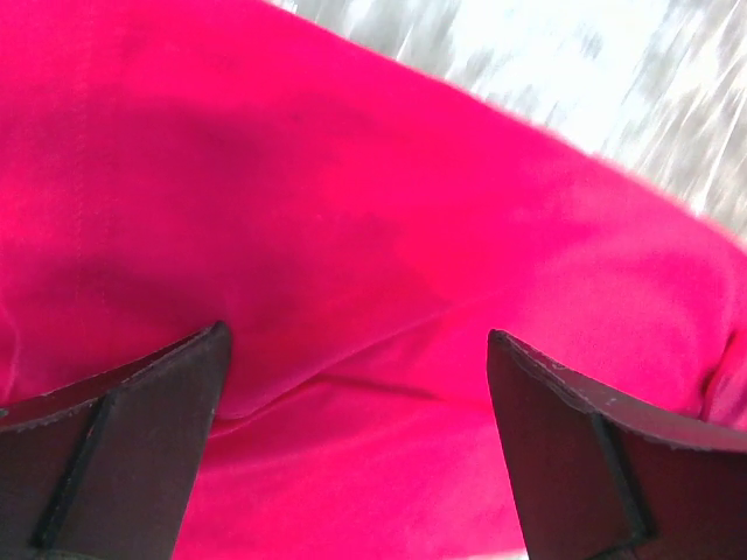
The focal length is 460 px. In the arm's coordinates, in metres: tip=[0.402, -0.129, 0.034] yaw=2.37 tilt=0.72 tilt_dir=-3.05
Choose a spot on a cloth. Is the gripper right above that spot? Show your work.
Cloth: pixel (214, 160)
Spot straight below the gripper: (332, 318)
Offset right in the picture ≈ -0.035 m
Offset up in the picture ≈ 0.056 m
Picture right, in the arm's axes = (cos(yaw), sin(yaw)) = (cos(2.37), sin(2.37)) = (-0.717, 0.697)
Picture up, in the arm's axes = (-sin(yaw), cos(yaw)) = (-0.697, -0.717)
Move = offset right × picture right + offset up × picture up = -0.035 × (-0.717, 0.697) + 0.056 × (-0.697, -0.717) = (-0.014, -0.065) m
Goal = tip + move = (0.402, -0.129) + (-0.014, -0.065) = (0.388, -0.194) m
Distance to move = √((-0.014)² + (-0.065)²) = 0.066 m
Lined up (within 0.02 m)? 0.066 ≥ 0.02, so no
